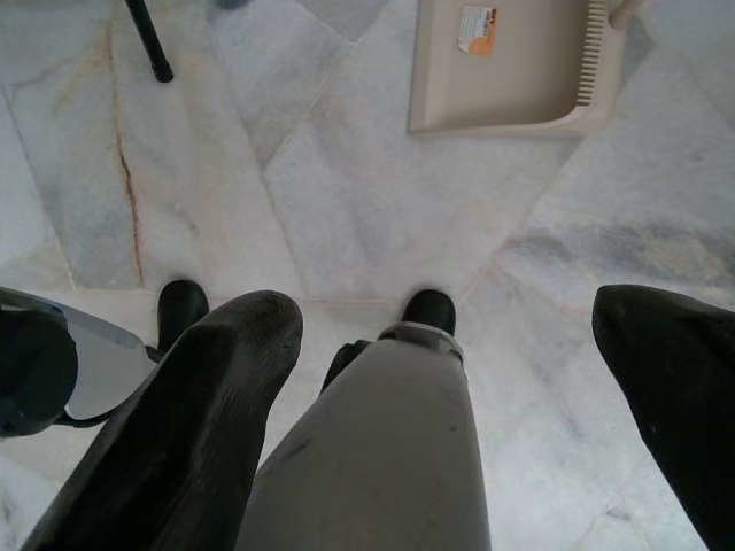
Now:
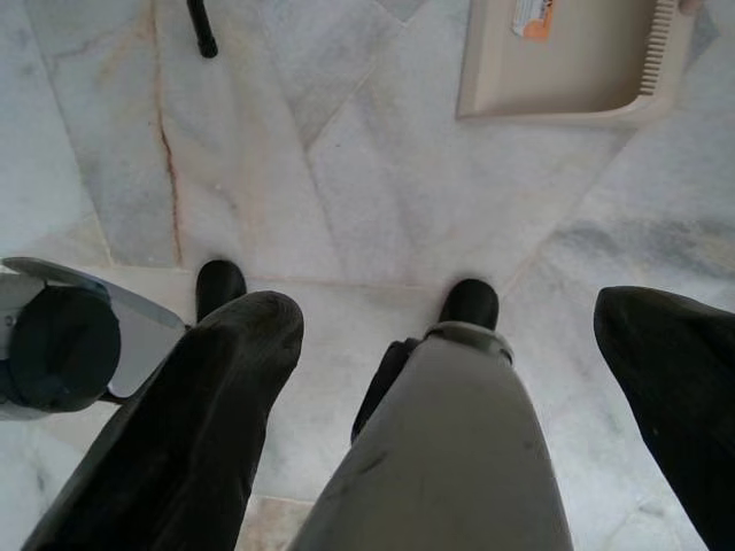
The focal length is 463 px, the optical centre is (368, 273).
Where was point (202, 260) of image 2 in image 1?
[164, 280]
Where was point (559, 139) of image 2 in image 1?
[508, 150]
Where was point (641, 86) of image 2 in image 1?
[578, 97]
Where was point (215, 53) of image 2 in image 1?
[170, 77]
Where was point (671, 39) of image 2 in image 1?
[602, 52]
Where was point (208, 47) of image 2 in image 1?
[163, 72]
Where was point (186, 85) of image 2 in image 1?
[143, 110]
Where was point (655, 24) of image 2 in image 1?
[587, 38]
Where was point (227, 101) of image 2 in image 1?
[184, 124]
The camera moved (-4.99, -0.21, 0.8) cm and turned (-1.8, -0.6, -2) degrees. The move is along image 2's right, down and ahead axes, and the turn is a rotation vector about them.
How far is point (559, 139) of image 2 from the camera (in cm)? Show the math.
Same point in image 1: (508, 150)
Lens distortion: small
With the camera's turn undone = (508, 150) rotated by (1.8, 0.6, 2) degrees = (519, 139)
Disparity in x = 519 - 559 = -40 px
Pixels from centre = 519 - 368 = 151 px
Depth = (focal length · move right - pixels from centre · move ahead) / disparity = (463 · (-4.99) - 151 · 0.8) / (-40) = (-2310.37 - 120.8) / (-40) = -2431.17 / (-40) = 60.8 cm
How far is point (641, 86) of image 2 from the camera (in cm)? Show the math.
Same point in image 1: (578, 97)
Lens distortion: small
With the camera's turn undone = (578, 97) rotated by (1.8, 0.6, 2) degrees = (593, 87)
Disparity in x = 593 - 641 = -48 px
Pixels from centre = 593 - 368 = 225 px
Depth = (focal length · move right - pixels from centre · move ahead) / disparity = (463 · (-4.99) - 225 · 0.8) / (-48) = (-2310.37 - 180) / (-48) = -2490.37 / (-48) = 51.9 cm
